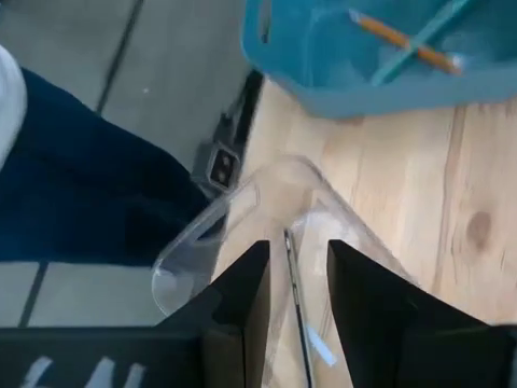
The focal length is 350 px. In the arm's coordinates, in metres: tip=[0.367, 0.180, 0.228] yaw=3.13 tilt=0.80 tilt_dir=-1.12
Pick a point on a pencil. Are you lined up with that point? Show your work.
Pencil: pixel (436, 58)
Where the gripper would land if lowered vertically: (392, 295)
Gap right in the picture: about 0.069 m
Gap up in the picture: about 0.225 m
Picture right, in the arm's axes = (cos(yaw), sin(yaw)) = (cos(3.13), sin(3.13)) = (-1.000, 0.012)
Picture up, in the arm's axes = (-sin(yaw), cos(yaw)) = (-0.012, -1.000)
Move = gap right * picture right + gap up * picture up = 0.069 * (-1.000, 0.012) + 0.225 * (-0.012, -1.000) = (-0.072, -0.224) m
Target = tip + move = (0.367, 0.180) + (-0.072, -0.224) = (0.295, -0.044) m
Distance to move = sqrt((-0.072)^2 + (-0.224)^2) = 0.235 m
Lined up (within 0.02 m)? 0.235 >= 0.02, so no
